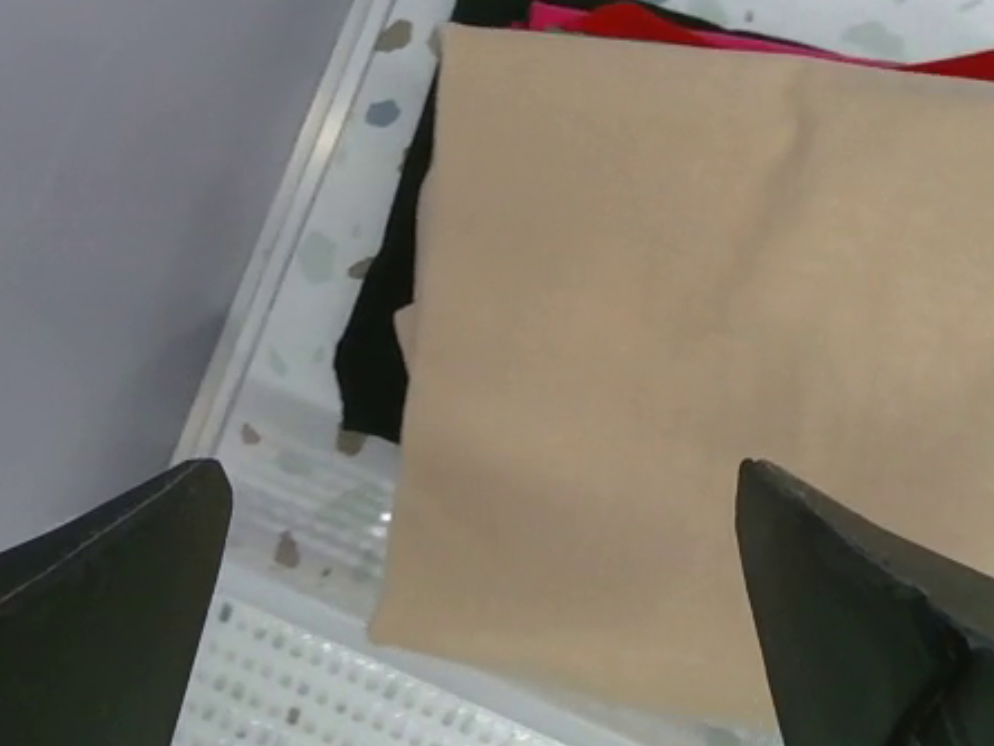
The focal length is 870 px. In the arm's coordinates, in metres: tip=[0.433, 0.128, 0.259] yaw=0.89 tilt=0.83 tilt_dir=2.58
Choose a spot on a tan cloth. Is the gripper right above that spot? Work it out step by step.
Tan cloth: pixel (910, 291)
Where the gripper would land: (546, 402)
Offset right in the image ≈ 0.111 m
Offset up in the image ≈ 0.036 m
Image right, in the arm's axes = (cos(yaw), sin(yaw)) = (cos(0.89), sin(0.89)) = (0.629, 0.777)
Image up, in the arm's axes = (-sin(yaw), cos(yaw)) = (-0.777, 0.629)
Move = offset right × image right + offset up × image up = 0.111 × (0.629, 0.777) + 0.036 × (-0.777, 0.629) = (0.042, 0.109) m
New position = tip + move = (0.433, 0.128) + (0.042, 0.109) = (0.475, 0.237) m
Distance to move = √(0.042² + 0.109²) = 0.117 m
Lined up (within 0.02 m)? 0.117 ≥ 0.02, so no
